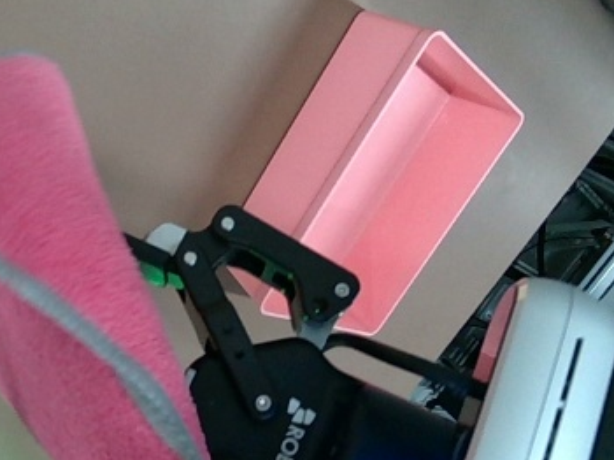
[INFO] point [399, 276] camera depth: 0.913 m
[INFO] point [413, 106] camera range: 0.874 m
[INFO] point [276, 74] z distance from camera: 0.701 m
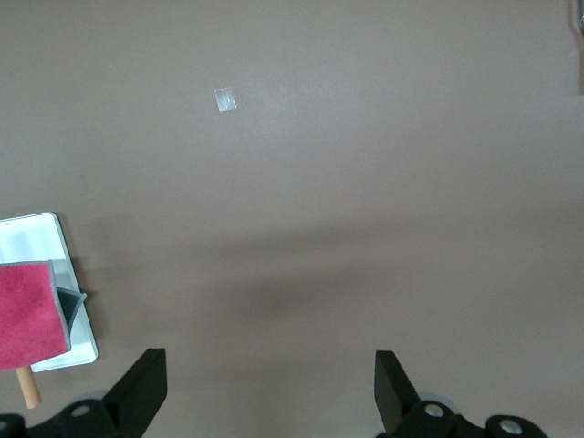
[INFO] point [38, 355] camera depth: 0.443 m
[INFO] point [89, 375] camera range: 0.559 m
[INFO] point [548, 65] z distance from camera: 0.482 m
